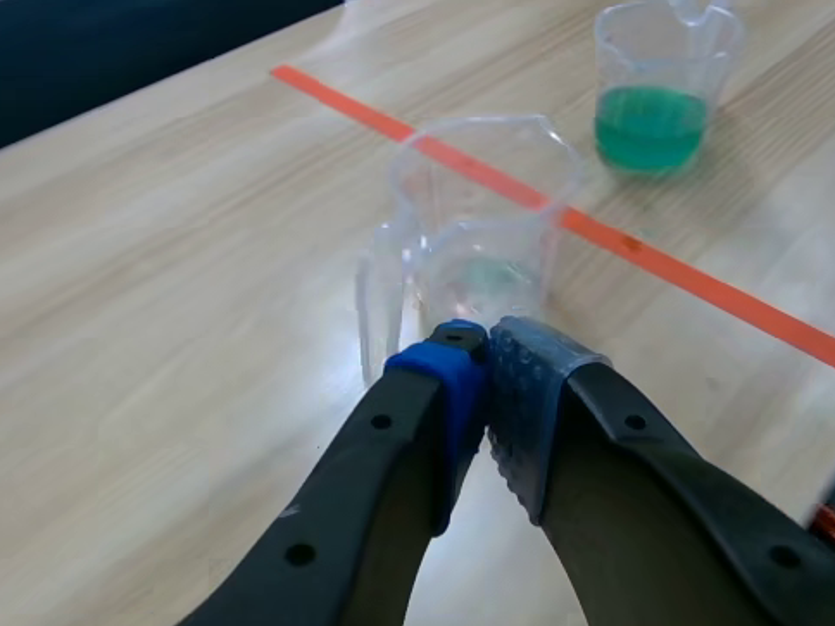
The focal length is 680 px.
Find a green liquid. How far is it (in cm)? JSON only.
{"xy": [649, 128], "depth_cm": 43.7}
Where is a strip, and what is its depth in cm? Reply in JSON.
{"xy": [834, 352], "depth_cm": 34.6}
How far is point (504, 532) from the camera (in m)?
0.292
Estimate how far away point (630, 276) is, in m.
0.394
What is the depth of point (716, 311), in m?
0.371
